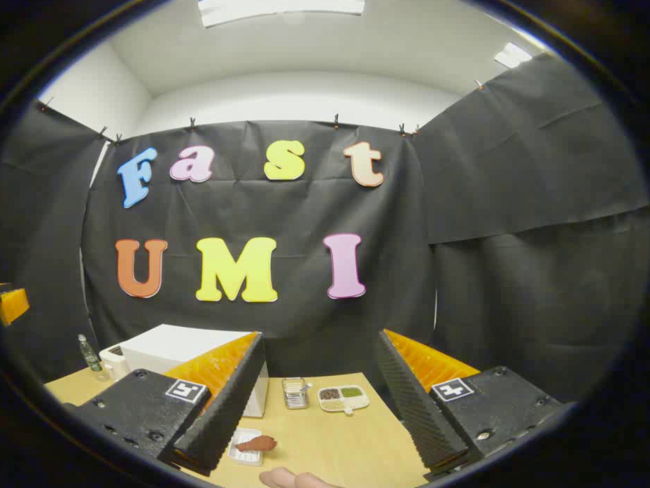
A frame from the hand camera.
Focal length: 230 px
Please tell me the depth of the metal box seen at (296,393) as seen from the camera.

It's roughly 62.3 centimetres from the lens.

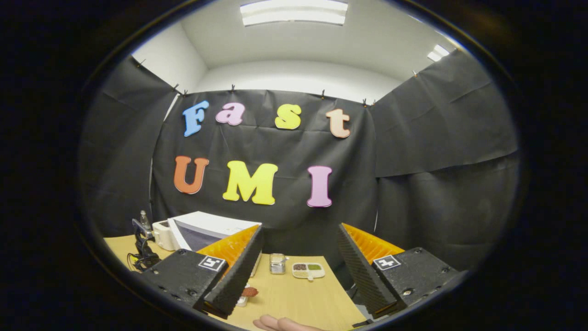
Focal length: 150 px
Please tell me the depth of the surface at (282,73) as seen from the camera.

It's roughly 141.3 centimetres from the lens.

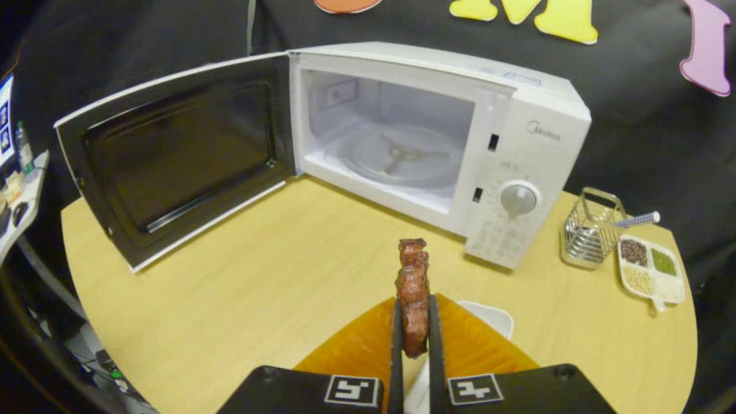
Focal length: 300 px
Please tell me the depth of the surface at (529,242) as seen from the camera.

It's roughly 30.0 centimetres from the lens.

